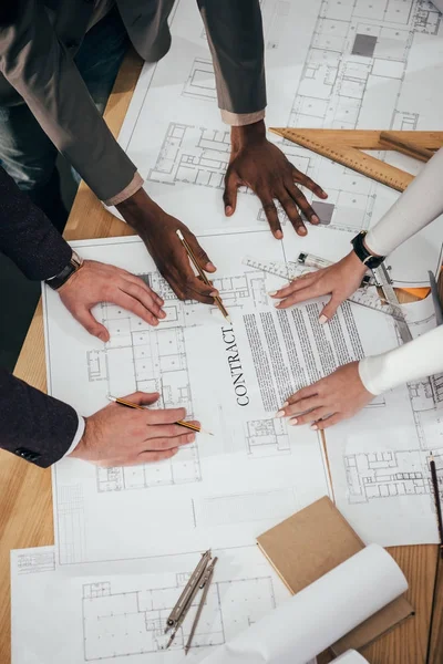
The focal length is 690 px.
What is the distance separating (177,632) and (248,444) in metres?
0.35

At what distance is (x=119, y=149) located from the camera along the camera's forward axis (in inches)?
57.2

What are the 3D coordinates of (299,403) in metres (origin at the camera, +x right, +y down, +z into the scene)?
(0.15, 0.14, 1.31)

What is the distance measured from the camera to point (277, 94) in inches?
66.3

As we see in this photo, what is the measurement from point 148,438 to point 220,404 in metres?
0.15

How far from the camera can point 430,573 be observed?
120cm

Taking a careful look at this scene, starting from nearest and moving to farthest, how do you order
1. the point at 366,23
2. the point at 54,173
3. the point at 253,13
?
the point at 253,13, the point at 366,23, the point at 54,173

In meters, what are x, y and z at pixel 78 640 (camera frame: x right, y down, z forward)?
(-0.24, 0.51, 1.14)

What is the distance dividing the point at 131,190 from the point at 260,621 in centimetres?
89

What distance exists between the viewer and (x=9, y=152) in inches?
73.1

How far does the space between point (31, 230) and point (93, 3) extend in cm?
56

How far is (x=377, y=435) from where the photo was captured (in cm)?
131

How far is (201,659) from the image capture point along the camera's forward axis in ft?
3.72

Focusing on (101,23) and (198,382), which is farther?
(101,23)

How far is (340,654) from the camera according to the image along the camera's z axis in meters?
1.12

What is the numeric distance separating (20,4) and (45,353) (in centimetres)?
65

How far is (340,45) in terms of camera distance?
176cm

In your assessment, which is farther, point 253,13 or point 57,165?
point 57,165

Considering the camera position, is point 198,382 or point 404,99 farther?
point 404,99

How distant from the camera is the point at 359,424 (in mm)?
1322

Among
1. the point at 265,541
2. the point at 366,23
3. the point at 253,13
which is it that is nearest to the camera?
the point at 265,541

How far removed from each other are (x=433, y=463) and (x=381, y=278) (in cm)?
40

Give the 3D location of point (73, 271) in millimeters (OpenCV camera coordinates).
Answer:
(-304, -124, 1419)
